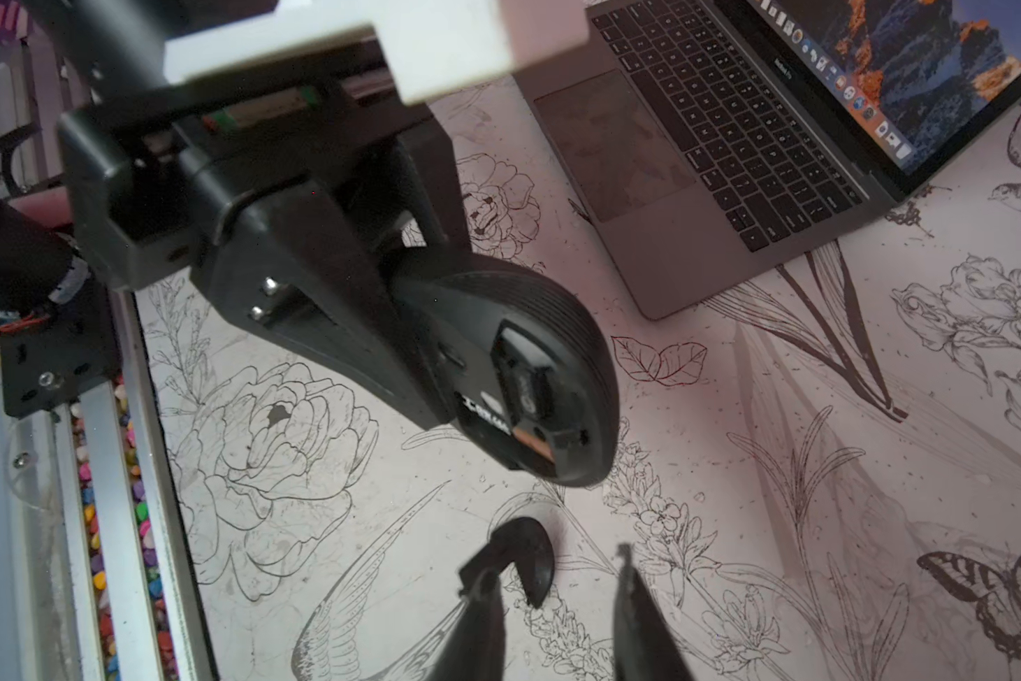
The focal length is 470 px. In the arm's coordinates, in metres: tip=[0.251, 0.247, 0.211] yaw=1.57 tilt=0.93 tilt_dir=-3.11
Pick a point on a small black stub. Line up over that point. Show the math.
Small black stub: pixel (534, 563)
Where the gripper would land: (571, 588)
Error right in the picture ≈ -0.021 m
Error up in the picture ≈ 0.012 m
Picture right, in the arm's axes = (cos(yaw), sin(yaw)) = (cos(1.57), sin(1.57)) = (0.001, 1.000)
Picture up, in the arm's axes = (-sin(yaw), cos(yaw)) = (-1.000, 0.001)
Move = error right · picture right + error up · picture up = -0.021 · (0.001, 1.000) + 0.012 · (-1.000, 0.001) = (-0.012, -0.021) m
Target = tip + move = (0.251, 0.247) + (-0.012, -0.021) = (0.239, 0.226) m
Length of the move = √((-0.012)² + (-0.021)²) = 0.024 m
Already lined up (within 0.02 m)? 0.024 ≥ 0.02, so no
